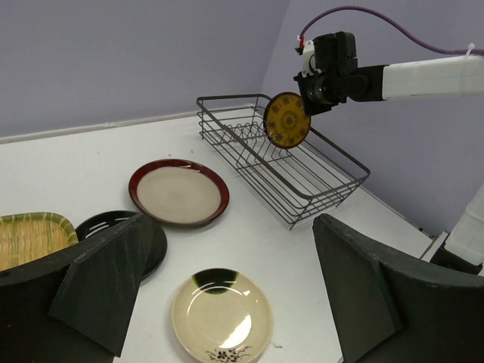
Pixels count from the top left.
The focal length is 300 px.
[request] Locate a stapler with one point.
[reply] I can't see the stapler here.
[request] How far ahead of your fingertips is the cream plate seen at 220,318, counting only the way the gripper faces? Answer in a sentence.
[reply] I'd say 4.2 centimetres.
